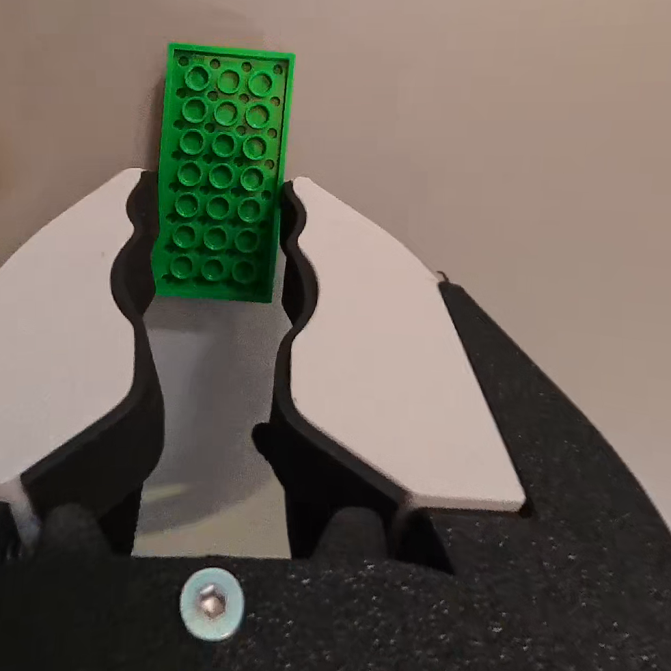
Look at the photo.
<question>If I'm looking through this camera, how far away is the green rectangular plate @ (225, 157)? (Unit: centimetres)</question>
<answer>13.0 centimetres.</answer>
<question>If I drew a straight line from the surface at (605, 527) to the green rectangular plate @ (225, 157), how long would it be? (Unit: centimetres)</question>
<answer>Straight line: 10.2 centimetres.</answer>
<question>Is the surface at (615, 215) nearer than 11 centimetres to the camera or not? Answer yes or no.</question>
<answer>no</answer>
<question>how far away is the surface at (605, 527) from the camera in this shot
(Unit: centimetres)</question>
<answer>It's roughly 7.2 centimetres from the lens.</answer>
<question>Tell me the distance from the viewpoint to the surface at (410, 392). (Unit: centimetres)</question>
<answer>8.1 centimetres, roughly.</answer>
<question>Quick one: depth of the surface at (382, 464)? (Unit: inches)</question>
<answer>Roughly 2.8 inches from the viewpoint.</answer>
